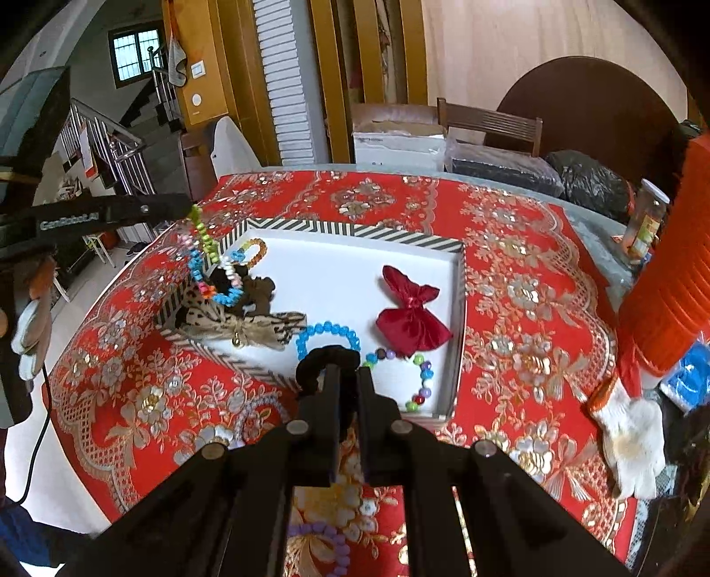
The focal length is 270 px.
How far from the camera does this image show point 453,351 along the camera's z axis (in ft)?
0.774

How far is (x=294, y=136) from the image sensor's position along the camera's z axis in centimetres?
108.6

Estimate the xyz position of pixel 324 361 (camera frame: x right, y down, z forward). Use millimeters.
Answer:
(-10, 31, 142)

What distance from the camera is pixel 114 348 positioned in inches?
11.55

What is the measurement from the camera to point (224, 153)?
1022 mm

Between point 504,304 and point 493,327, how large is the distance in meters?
0.043

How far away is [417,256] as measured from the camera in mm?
348

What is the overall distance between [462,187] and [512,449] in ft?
1.660

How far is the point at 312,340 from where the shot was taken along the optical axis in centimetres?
27.6

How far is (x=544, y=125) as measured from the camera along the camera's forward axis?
62.6 centimetres

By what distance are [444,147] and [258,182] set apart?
489 mm

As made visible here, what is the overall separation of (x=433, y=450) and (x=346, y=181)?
1.912ft

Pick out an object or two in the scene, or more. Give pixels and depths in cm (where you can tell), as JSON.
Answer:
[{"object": "white glove", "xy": [630, 435]}, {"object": "leopard-print bow", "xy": [249, 326], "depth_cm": 27.4}, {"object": "red cloth", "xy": [510, 284], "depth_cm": 30.4}, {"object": "multicoloured bracelet", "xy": [417, 373]}, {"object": "red bow", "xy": [413, 313], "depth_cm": 25.7}, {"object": "black scrunchie", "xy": [326, 362]}]

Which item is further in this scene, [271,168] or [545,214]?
[271,168]

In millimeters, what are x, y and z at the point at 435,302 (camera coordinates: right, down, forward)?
(104, -2, 295)

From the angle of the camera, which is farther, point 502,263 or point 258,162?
point 258,162

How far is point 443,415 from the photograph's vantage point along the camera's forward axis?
0.190 metres

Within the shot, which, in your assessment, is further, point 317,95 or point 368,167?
point 317,95
